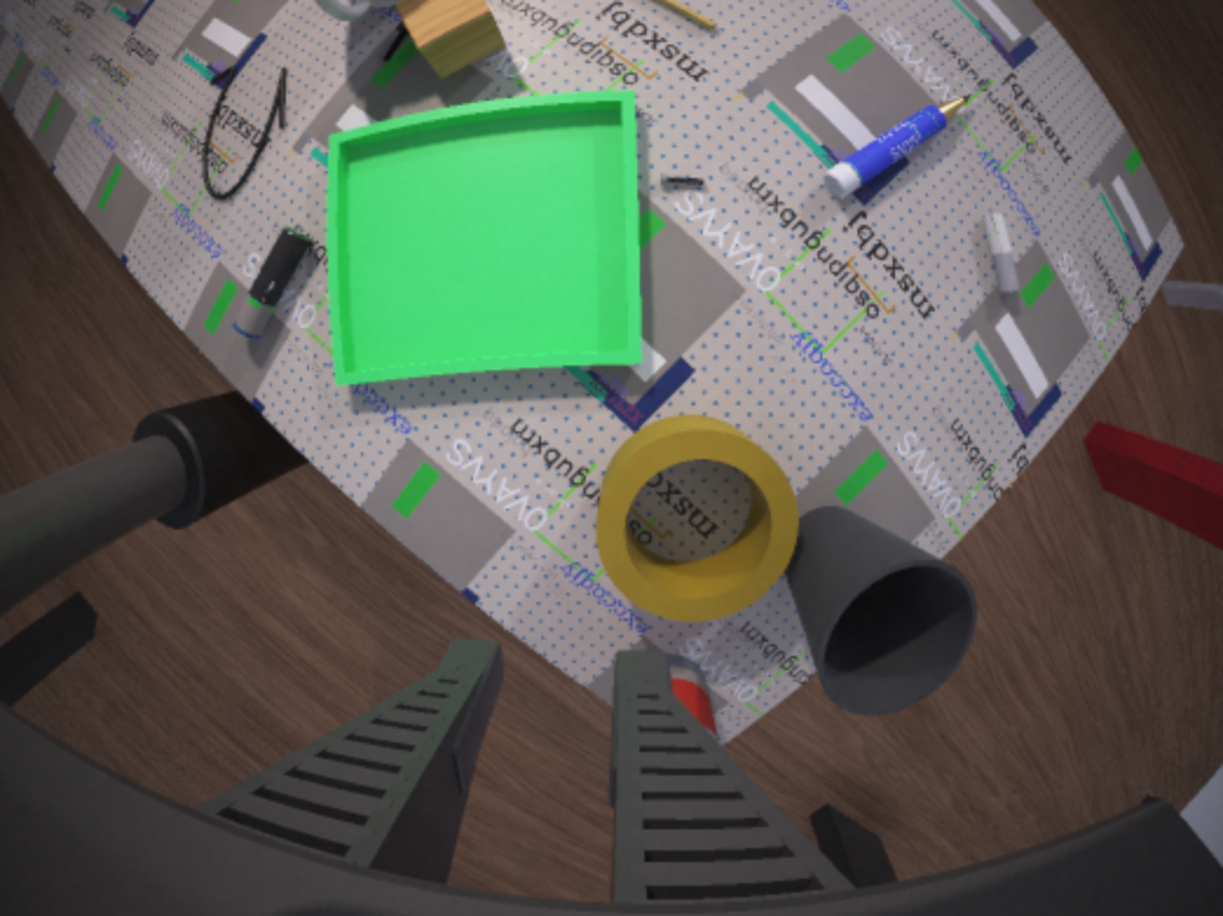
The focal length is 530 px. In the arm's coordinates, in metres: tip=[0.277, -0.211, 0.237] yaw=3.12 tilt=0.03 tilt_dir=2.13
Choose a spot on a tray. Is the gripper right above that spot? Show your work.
Tray: at (486, 237)
Spot straight below the gripper: (602, 435)
Offset right in the picture ≈ -0.069 m
Offset up in the picture ≈ 0.112 m
Picture right, in the arm's axes = (cos(yaw), sin(yaw)) = (cos(3.12), sin(3.12)) = (-1.000, 0.022)
Picture up, in the arm's axes = (-sin(yaw), cos(yaw)) = (-0.022, -1.000)
Move = offset right * picture right + offset up * picture up = -0.069 * (-1.000, 0.022) + 0.112 * (-0.022, -1.000) = (0.067, -0.114) m
New position = tip + move = (0.277, -0.211) + (0.067, -0.114) = (0.344, -0.325) m
Length of the move = sqrt(0.067^2 + (-0.114)^2) = 0.132 m
Lined up (within 0.02 m)? 0.132 >= 0.02, so no
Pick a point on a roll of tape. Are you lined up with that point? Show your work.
Roll of tape: at (711, 575)
Spot straight below the gripper: (602, 435)
Offset right in the picture ≈ 0.066 m
Offset up in the picture ≈ -0.073 m
Picture right, in the arm's axes = (cos(yaw), sin(yaw)) = (cos(3.12), sin(3.12)) = (-1.000, 0.022)
Picture up, in the arm's axes = (-sin(yaw), cos(yaw)) = (-0.022, -1.000)
Move = offset right * picture right + offset up * picture up = 0.066 * (-1.000, 0.022) + (-0.073) * (-0.022, -1.000) = (-0.064, 0.074) m
New position = tip + move = (0.277, -0.211) + (-0.064, 0.074) = (0.213, -0.137) m
Length of the move = sqrt((-0.064)^2 + 0.074^2) = 0.098 m
Lined up (within 0.02 m)? 0.098 >= 0.02, so no
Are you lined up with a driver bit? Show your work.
Driver bit: at (664, 1)
Spot straight below the gripper: (602, 435)
Offset right in the picture ≈ 0.021 m
Offset up in the picture ≈ 0.273 m
Picture right, in the arm's axes = (cos(yaw), sin(yaw)) = (cos(3.12), sin(3.12)) = (-1.000, 0.022)
Picture up, in the arm's axes = (-sin(yaw), cos(yaw)) = (-0.022, -1.000)
Move = offset right * picture right + offset up * picture up = 0.021 * (-1.000, 0.022) + 0.273 * (-0.022, -1.000) = (-0.027, -0.273) m
New position = tip + move = (0.277, -0.211) + (-0.027, -0.273) = (0.250, -0.484) m
Length of the move = sqrt((-0.027)^2 + (-0.273)^2) = 0.274 m
Lined up (within 0.02 m)? 0.274 >= 0.02, so no
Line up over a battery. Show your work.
Battery: at (270, 282)
Spot straight below the gripper: (602, 435)
Offset right in the picture ≈ -0.203 m
Offset up in the picture ≈ 0.097 m
Picture right, in the arm's axes = (cos(yaw), sin(yaw)) = (cos(3.12), sin(3.12)) = (-1.000, 0.022)
Picture up, in the arm's axes = (-sin(yaw), cos(yaw)) = (-0.022, -1.000)
Move = offset right * picture right + offset up * picture up = -0.203 * (-1.000, 0.022) + 0.097 * (-0.022, -1.000) = (0.201, -0.101) m
New position = tip + move = (0.277, -0.211) + (0.201, -0.101) = (0.478, -0.312) m
Length of the move = sqrt(0.201^2 + (-0.101)^2) = 0.225 m
Lined up before the move (within 0.02 m)? 0.225 >= 0.02, so no
